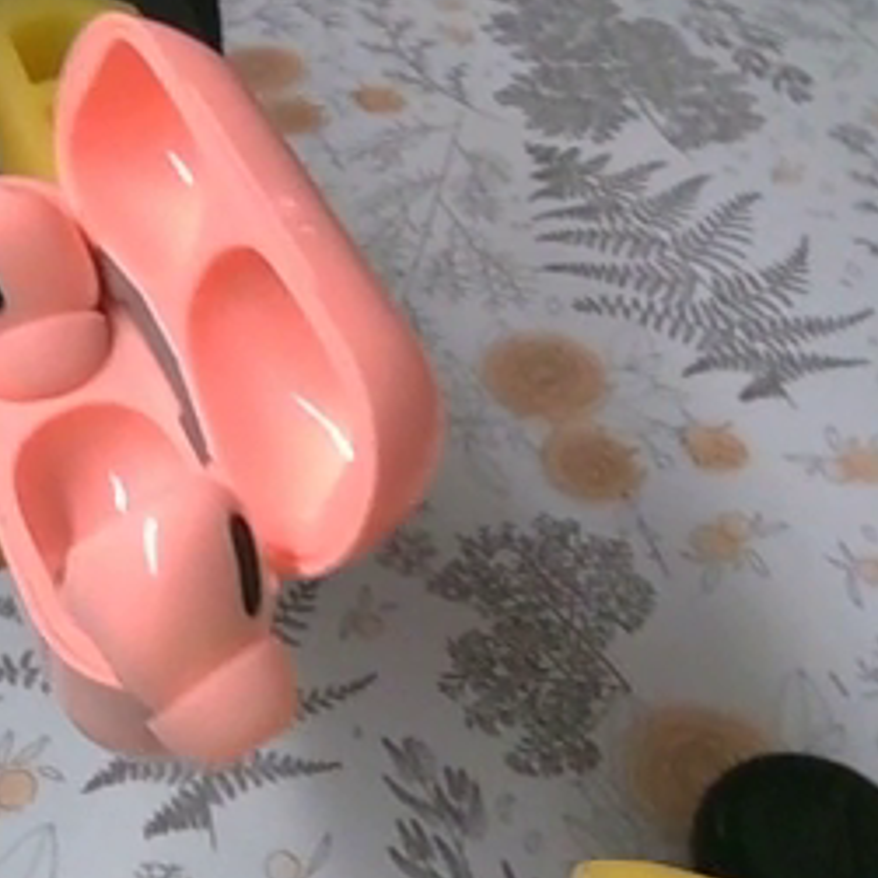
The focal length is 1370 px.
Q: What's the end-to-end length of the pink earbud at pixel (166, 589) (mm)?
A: 21 mm
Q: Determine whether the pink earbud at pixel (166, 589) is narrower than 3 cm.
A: yes
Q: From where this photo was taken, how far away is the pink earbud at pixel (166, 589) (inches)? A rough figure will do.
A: 4 in
